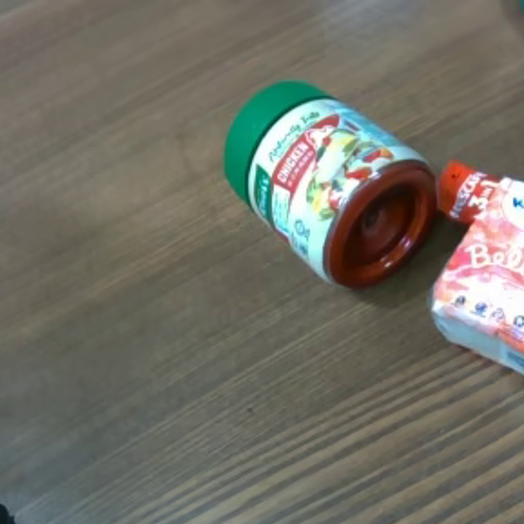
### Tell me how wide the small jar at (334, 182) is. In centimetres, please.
approx. 6.0 cm

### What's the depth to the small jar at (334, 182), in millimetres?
approx. 229 mm

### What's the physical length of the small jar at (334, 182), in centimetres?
approx. 9.8 cm

